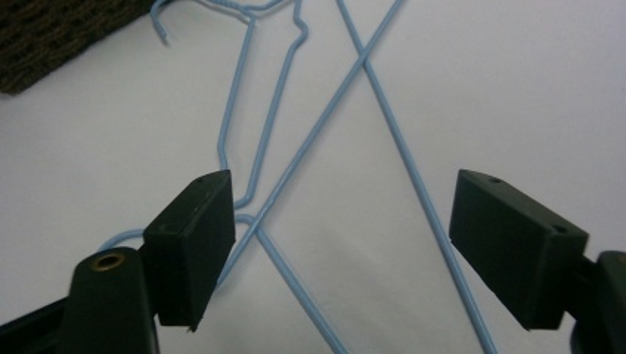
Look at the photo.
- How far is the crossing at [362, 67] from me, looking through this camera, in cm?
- The depth is 23.1 cm.
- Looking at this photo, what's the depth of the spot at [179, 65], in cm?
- 25.4 cm, roughly.
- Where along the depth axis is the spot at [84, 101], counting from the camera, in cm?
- The depth is 24.8 cm.
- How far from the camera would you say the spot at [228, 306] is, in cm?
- About 16.7 cm from the camera.
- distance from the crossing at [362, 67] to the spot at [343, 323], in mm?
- My estimate is 170 mm.
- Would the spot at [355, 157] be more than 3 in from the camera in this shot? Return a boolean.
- true
